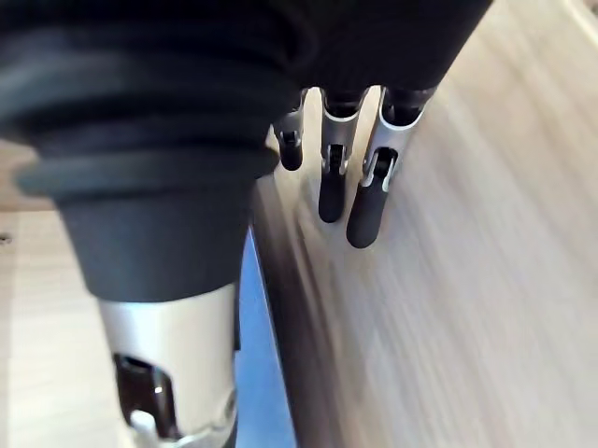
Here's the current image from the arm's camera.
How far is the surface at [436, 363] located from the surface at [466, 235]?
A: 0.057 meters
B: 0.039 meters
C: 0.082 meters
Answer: A
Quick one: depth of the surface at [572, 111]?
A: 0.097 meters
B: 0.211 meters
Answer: A
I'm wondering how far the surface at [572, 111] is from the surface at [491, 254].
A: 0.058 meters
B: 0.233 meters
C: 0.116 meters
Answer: A
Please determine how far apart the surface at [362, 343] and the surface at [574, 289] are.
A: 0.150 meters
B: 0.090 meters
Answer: B
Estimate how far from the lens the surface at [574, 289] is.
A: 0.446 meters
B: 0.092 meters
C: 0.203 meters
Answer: B
